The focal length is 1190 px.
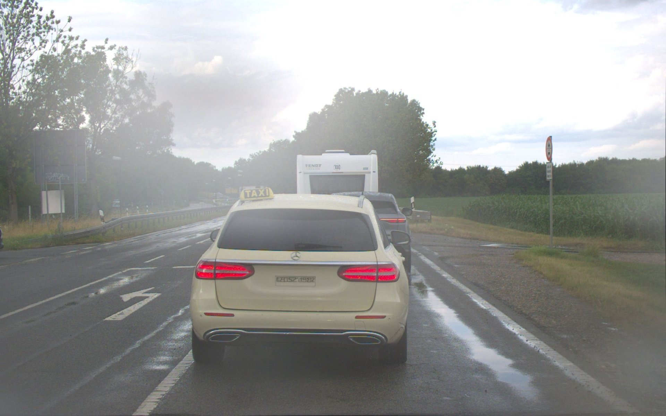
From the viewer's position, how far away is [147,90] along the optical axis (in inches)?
3003

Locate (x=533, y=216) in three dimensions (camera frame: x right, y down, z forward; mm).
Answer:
(10581, 673, 62071)

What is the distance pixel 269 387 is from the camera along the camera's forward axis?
30.0ft

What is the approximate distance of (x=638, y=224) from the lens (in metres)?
43.2

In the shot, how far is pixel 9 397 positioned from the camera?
8877 mm

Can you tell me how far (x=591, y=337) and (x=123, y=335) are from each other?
5.09m

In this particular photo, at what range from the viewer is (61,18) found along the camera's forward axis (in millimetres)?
58148

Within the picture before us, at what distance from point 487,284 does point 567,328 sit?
249 inches

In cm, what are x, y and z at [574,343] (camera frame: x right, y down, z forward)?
(258, 147, 1260)

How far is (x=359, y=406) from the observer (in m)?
8.83

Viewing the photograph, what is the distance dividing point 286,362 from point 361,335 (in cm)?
61

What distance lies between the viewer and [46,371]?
10.1 metres

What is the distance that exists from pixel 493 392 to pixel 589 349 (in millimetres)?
3450

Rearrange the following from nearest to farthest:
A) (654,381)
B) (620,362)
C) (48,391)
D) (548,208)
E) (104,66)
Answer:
(48,391)
(654,381)
(620,362)
(548,208)
(104,66)

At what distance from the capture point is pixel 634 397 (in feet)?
29.0

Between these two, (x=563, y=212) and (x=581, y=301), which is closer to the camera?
(x=581, y=301)

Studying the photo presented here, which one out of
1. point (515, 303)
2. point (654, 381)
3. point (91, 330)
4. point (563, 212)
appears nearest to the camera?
point (654, 381)

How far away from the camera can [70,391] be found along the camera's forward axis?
9093mm

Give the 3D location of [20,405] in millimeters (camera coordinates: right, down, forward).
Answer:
(-2214, 1429, 8492)

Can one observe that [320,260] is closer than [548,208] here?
Yes

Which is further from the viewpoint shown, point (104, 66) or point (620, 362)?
point (104, 66)

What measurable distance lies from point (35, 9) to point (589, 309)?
43957 millimetres

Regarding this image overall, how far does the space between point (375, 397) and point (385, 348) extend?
41cm
